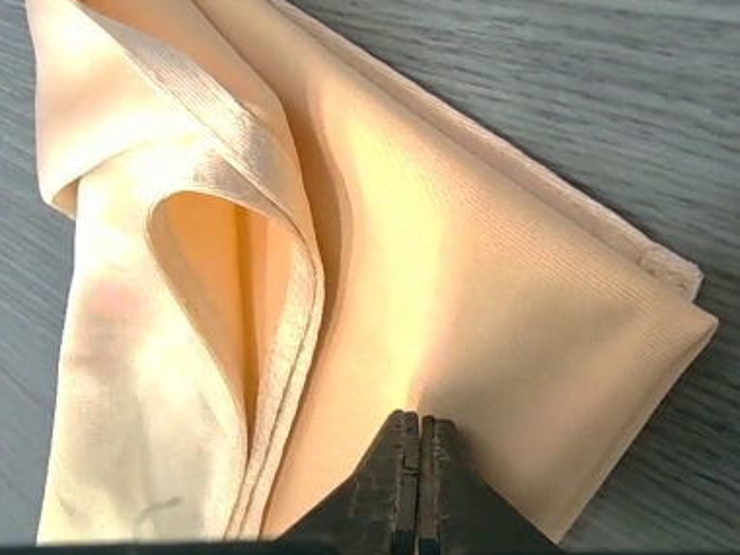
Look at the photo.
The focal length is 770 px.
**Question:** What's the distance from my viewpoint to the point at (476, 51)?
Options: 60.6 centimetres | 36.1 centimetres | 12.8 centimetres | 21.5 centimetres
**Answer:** 12.8 centimetres

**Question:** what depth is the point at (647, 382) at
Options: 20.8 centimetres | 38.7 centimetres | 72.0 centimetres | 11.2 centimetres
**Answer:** 11.2 centimetres

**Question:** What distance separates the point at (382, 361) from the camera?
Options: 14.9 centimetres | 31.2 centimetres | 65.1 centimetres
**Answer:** 14.9 centimetres

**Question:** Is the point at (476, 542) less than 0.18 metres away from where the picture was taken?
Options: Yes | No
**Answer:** Yes

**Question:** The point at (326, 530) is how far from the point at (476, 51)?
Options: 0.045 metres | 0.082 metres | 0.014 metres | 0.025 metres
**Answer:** 0.082 metres

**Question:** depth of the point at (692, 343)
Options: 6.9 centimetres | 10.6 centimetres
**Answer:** 10.6 centimetres

